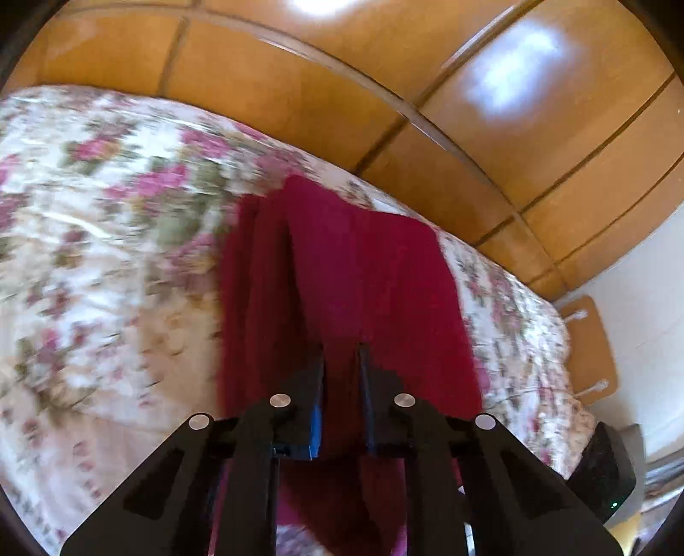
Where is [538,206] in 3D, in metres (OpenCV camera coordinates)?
(0.484, -0.195, 0.509)

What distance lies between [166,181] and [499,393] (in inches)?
20.55

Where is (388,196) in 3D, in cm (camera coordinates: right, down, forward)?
(7.2, -14.5, 41.2)

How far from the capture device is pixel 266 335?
148mm

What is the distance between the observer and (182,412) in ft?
0.408

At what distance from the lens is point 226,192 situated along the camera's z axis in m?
0.224

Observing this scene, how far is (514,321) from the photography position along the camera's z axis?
1.750 feet

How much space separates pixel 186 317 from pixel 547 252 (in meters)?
0.927

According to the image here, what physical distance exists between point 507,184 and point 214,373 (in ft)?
1.966

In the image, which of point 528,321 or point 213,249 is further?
point 528,321

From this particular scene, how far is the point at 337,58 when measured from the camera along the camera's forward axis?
27.1cm

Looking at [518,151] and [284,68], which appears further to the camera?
[518,151]

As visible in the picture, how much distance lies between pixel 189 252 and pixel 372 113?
0.331 meters

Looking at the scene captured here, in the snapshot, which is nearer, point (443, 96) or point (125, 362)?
point (125, 362)

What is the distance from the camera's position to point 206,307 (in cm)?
17.0

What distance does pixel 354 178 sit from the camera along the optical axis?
38.0cm

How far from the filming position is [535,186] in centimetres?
45.6

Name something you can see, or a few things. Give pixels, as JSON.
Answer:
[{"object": "whole bed", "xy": [107, 214]}, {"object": "dark red knitted garment", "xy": [351, 265]}]
